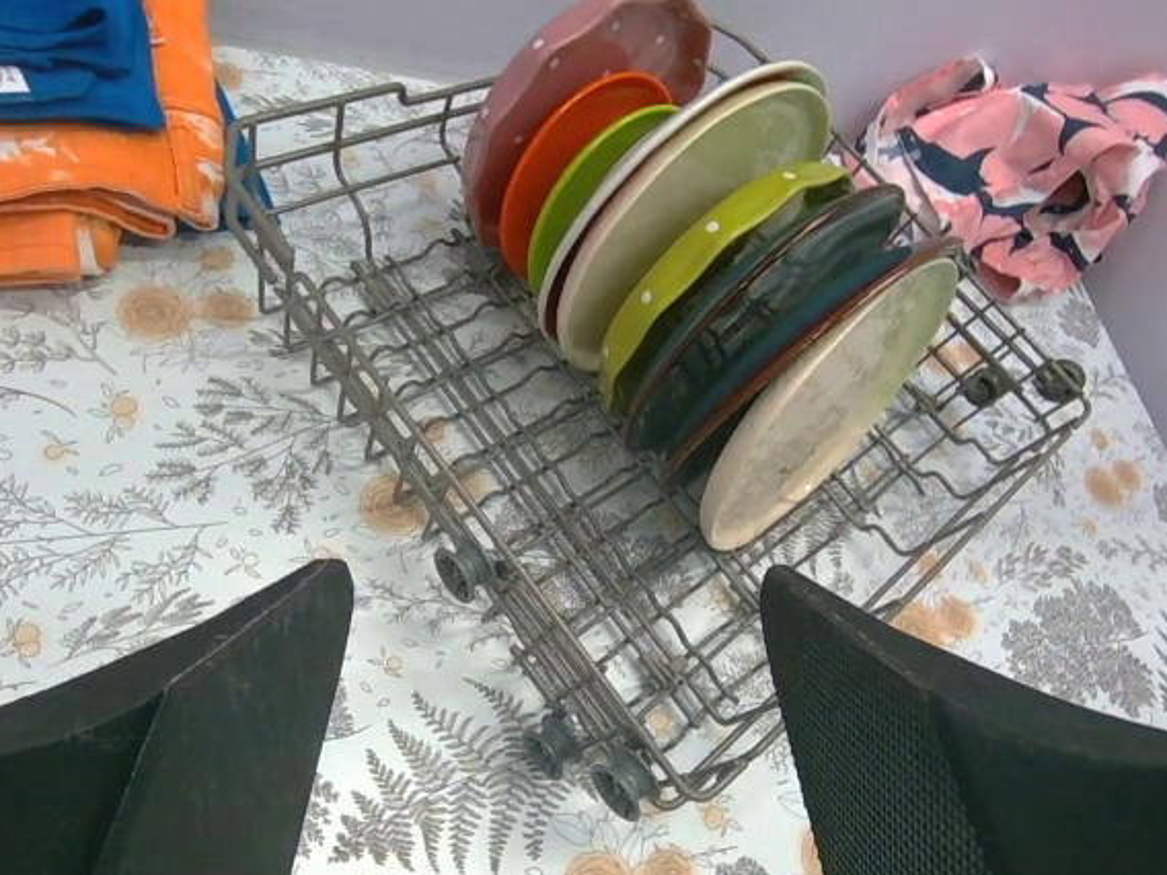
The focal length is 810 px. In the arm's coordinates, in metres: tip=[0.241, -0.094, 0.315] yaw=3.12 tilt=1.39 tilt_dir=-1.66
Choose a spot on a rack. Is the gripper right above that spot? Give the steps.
Rack: at (557, 528)
Going straight down, the gripper lands at: (344, 792)
Offset right in the picture ≈ 0.108 m
Offset up in the picture ≈ 0.158 m
Picture right, in the arm's axes = (cos(yaw), sin(yaw)) = (cos(3.12), sin(3.12)) = (-1.000, 0.022)
Picture up, in the arm's axes = (-sin(yaw), cos(yaw)) = (-0.022, -1.000)
Move = offset right · picture right + offset up · picture up = 0.108 · (-1.000, 0.022) + 0.158 · (-0.022, -1.000) = (-0.111, -0.156) m
New position = tip + move = (0.241, -0.094) + (-0.111, -0.156) = (0.130, -0.250) m
Length of the move = √((-0.111)² + (-0.156)²) = 0.191 m
Lined up (within 0.02 m)? 0.191 ≥ 0.02, so no
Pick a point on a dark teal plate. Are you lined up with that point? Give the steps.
Dark teal plate: at (759, 311)
Going straight down, the gripper lands at: (344, 792)
Offset right in the picture ≈ 0.148 m
Offset up in the picture ≈ 0.205 m
Picture right, in the arm's axes = (cos(yaw), sin(yaw)) = (cos(3.12), sin(3.12)) = (-1.000, 0.022)
Picture up, in the arm's axes = (-sin(yaw), cos(yaw)) = (-0.022, -1.000)
Move = offset right · picture right + offset up · picture up = 0.148 · (-1.000, 0.022) + 0.205 · (-0.022, -1.000) = (-0.153, -0.202) m
New position = tip + move = (0.241, -0.094) + (-0.153, -0.202) = (0.088, -0.296) m
Length of the move = √((-0.153)² + (-0.202)²) = 0.253 m
Lined up (within 0.02 m)? 0.253 ≥ 0.02, so no
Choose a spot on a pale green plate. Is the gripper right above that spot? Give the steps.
Pale green plate: at (557, 208)
Going straight down, the gripper lands at: (344, 792)
Offset right in the picture ≈ 0.064 m
Offset up in the picture ≈ 0.300 m
Picture right, in the arm's axes = (cos(yaw), sin(yaw)) = (cos(3.12), sin(3.12)) = (-1.000, 0.022)
Picture up, in the arm's axes = (-sin(yaw), cos(yaw)) = (-0.022, -1.000)
Move = offset right · picture right + offset up · picture up = 0.064 · (-1.000, 0.022) + 0.300 · (-0.022, -1.000) = (-0.071, -0.299) m
New position = tip + move = (0.241, -0.094) + (-0.071, -0.299) = (0.170, -0.393) m
Length of the move = √((-0.071)² + (-0.299)²) = 0.307 m
Lined up (within 0.02 m)? 0.307 ≥ 0.02, so no
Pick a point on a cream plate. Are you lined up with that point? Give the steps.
Cream plate: at (771, 126)
Going straight down, the gripper lands at: (344, 792)
Offset right in the picture ≈ 0.165 m
Offset up in the picture ≈ 0.334 m
Picture right, in the arm's axes = (cos(yaw), sin(yaw)) = (cos(3.12), sin(3.12)) = (-1.000, 0.022)
Picture up, in the arm's axes = (-sin(yaw), cos(yaw)) = (-0.022, -1.000)
Move = offset right · picture right + offset up · picture up = 0.165 · (-1.000, 0.022) + 0.334 · (-0.022, -1.000) = (-0.172, -0.330) m
New position = tip + move = (0.241, -0.094) + (-0.172, -0.330) = (0.069, -0.424) m
Length of the move = √((-0.172)² + (-0.330)²) = 0.372 m
Lined up (within 0.02 m)? 0.372 ≥ 0.02, so no
